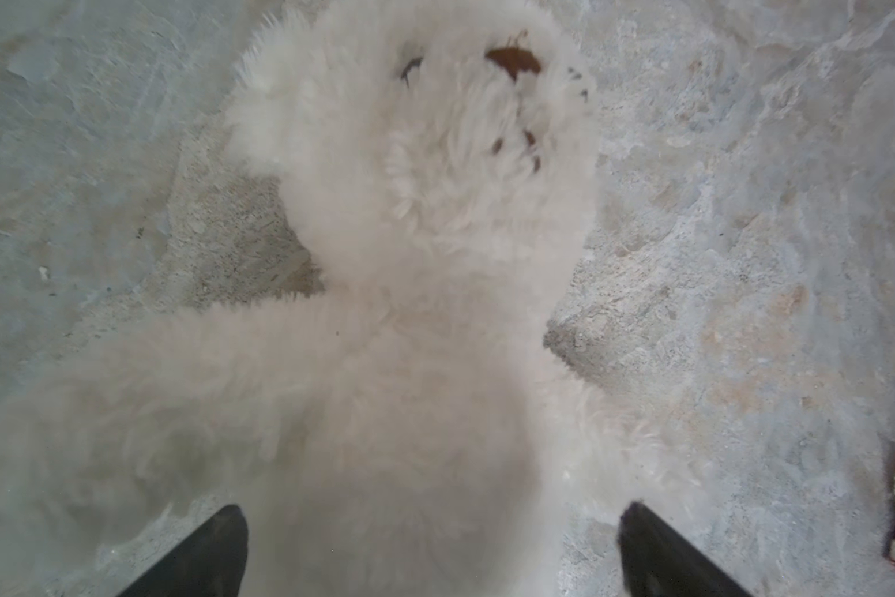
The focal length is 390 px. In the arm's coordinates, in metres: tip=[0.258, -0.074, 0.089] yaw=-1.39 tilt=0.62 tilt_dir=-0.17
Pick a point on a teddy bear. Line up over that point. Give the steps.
Teddy bear: pixel (413, 187)
Going straight down, the gripper lands at: (380, 443)
Gap right in the picture ~ -0.004 m
Gap up in the picture ~ 0.079 m
Picture right, in the arm's axes = (cos(yaw), sin(yaw)) = (cos(-1.39), sin(-1.39)) = (0.180, -0.984)
Picture up, in the arm's axes = (-sin(yaw), cos(yaw)) = (0.984, 0.180)
Move = gap right * picture right + gap up * picture up = -0.004 * (0.180, -0.984) + 0.079 * (0.984, 0.180) = (0.077, 0.018) m
Goal = tip + move = (0.258, -0.074) + (0.077, 0.018) = (0.335, -0.056) m
Distance to move = sqrt(0.077**2 + 0.018**2) = 0.079 m
Already lined up (within 0.02 m)? 0.079 >= 0.02, so no
